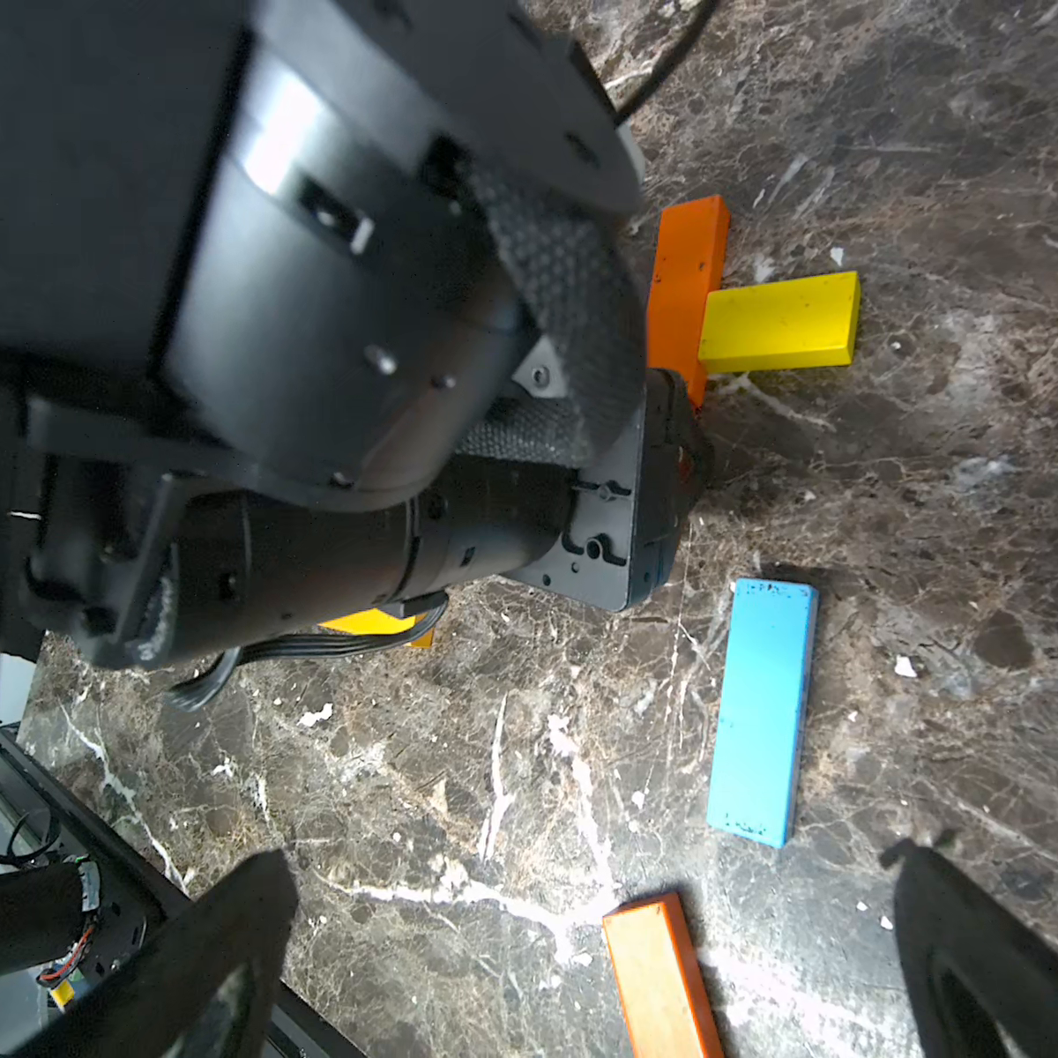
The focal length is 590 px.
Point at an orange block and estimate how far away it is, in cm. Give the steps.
Location: (662, 994)
Endpoints: (620, 995), (700, 974)
Span in pixels = √((700 - 620)² + (995 - 974)²) = 83 px
True span ≈ 3.2 cm
Depth = focal length · true span / span in pixels = 590 · 3.2 / 83 = 22.7 cm
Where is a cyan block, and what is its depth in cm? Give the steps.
Location: (774, 611)
Endpoints: (721, 707), (802, 717)
Span in pixels = √((802 - 721)² + (717 - 707)²) = 82 px
True span ≈ 2.9 cm
Depth = focal length · true span / span in pixels = 590 · 2.9 / 82 = 20.9 cm
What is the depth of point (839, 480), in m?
0.23
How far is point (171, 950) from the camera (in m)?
0.07
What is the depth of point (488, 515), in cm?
15.4
